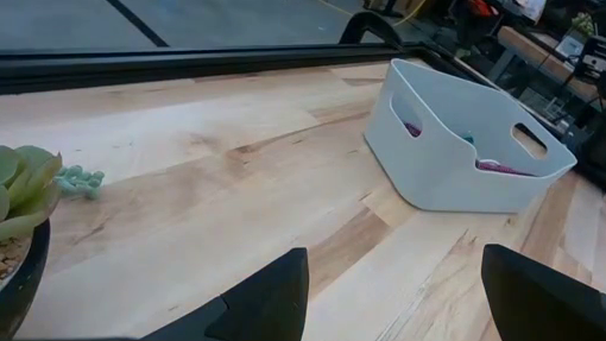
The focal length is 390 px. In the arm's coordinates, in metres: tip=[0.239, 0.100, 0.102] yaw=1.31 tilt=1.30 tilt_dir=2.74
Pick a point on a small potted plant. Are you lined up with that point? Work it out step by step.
Small potted plant: pixel (17, 188)
Spot straight below the gripper: below the image
Gap right in the image ≈ -0.118 m
Gap up in the image ≈ 0.032 m
Image right, in the arm's axes = (cos(yaw), sin(yaw)) = (cos(1.31), sin(1.31)) = (0.258, 0.966)
Image up, in the arm's axes = (-sin(yaw), cos(yaw)) = (-0.966, 0.258)
Move = gap right × image right + gap up × image up = -0.118 × (0.258, 0.966) + 0.032 × (-0.966, 0.258) = (-0.061, -0.106) m
New position = tip + move = (0.239, 0.100) + (-0.061, -0.106) = (0.178, -0.006) m
Distance to move = √((-0.061)² + (-0.106)²) = 0.122 m
Lined up (within 0.02 m)? 0.122 ≥ 0.02, so no
